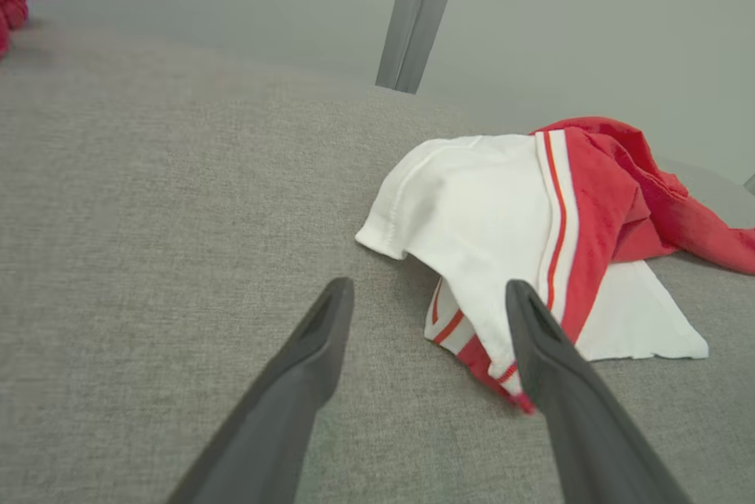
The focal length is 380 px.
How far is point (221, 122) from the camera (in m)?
0.230
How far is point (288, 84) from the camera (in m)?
0.294
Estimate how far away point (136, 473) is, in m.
0.112
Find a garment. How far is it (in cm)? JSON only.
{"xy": [547, 205], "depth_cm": 19.7}
